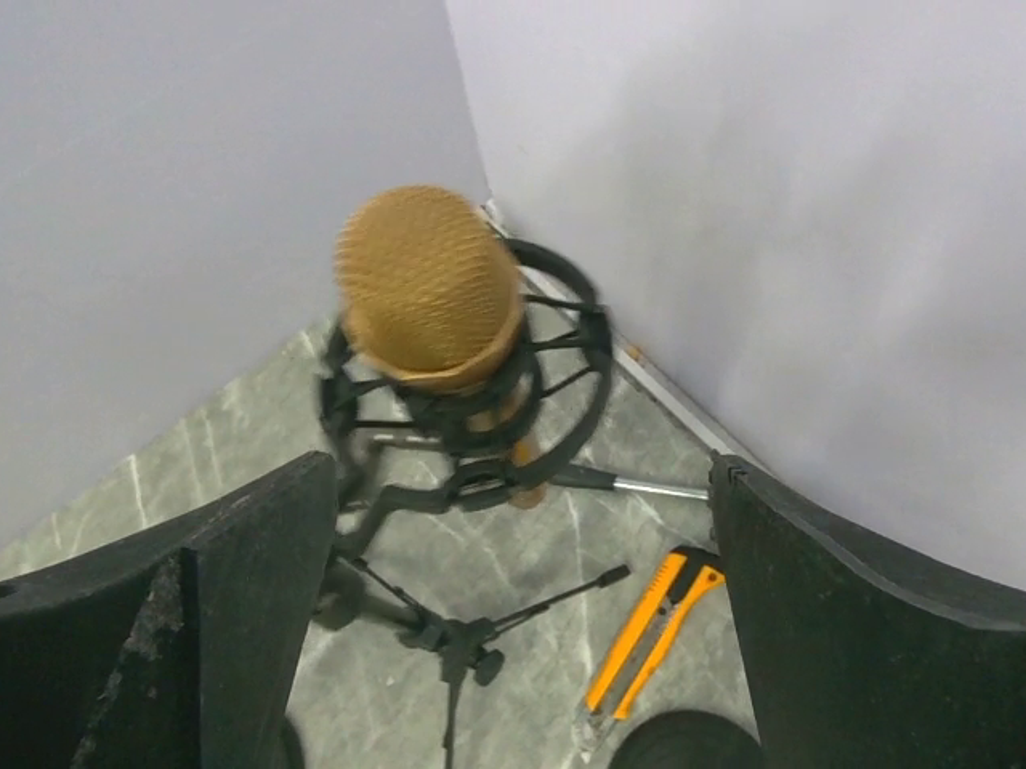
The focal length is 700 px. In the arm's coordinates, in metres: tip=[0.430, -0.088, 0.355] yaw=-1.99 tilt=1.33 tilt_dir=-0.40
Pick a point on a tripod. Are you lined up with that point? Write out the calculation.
Tripod: at (427, 625)
Spot straight below the gripper: (595, 643)
Error right in the picture ≈ -0.070 m
Error up in the picture ≈ -0.008 m (as if seen from straight overhead; perspective puts the point's pixel above the landing spot)
Picture right, in the arm's axes = (cos(yaw), sin(yaw)) = (cos(-1.99), sin(-1.99)) = (-0.407, -0.913)
Picture up, in the arm's axes = (-sin(yaw), cos(yaw)) = (0.913, -0.407)
Move = error right · picture right + error up · picture up = -0.070 · (-0.407, -0.913) + (-0.008) · (0.913, -0.407) = (0.021, 0.067) m
Target = tip + move = (0.430, -0.088) + (0.021, 0.067) = (0.451, -0.021) m
Distance to move = √(0.021² + 0.067²) = 0.070 m
Lined up (within 0.02 m)? 0.070 ≥ 0.02, so no
